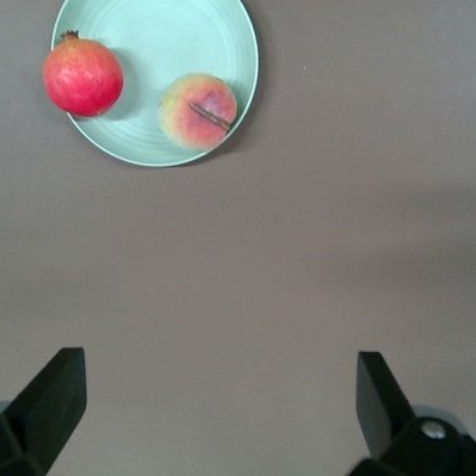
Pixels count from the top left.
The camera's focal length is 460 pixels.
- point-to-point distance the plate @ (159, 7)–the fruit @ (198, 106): 13.1 cm
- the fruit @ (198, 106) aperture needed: 7.6 cm
